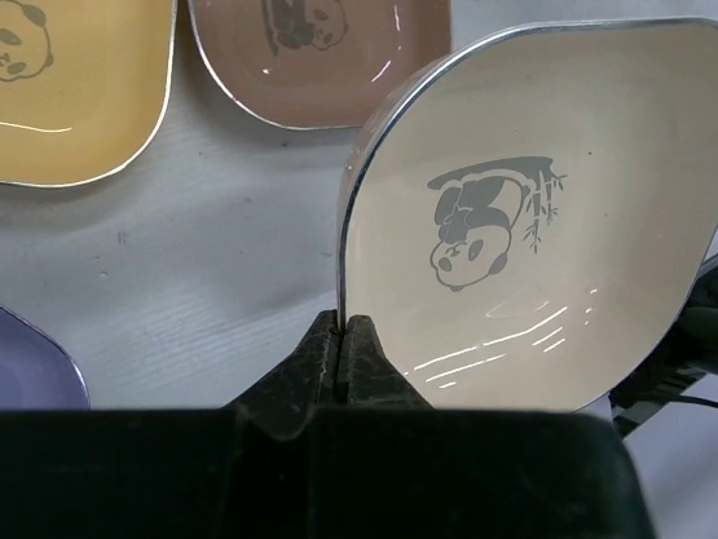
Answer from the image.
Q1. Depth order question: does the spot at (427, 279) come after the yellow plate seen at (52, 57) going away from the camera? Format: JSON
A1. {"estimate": false}

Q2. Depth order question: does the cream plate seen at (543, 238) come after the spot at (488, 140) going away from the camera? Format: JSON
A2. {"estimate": true}

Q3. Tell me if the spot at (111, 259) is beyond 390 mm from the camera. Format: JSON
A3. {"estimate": false}

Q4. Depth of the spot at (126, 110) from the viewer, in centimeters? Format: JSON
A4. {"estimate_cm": 22.9}

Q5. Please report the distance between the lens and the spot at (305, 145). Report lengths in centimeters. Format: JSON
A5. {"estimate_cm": 28.9}

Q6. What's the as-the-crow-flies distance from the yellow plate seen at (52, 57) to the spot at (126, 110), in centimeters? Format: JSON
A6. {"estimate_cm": 3.9}

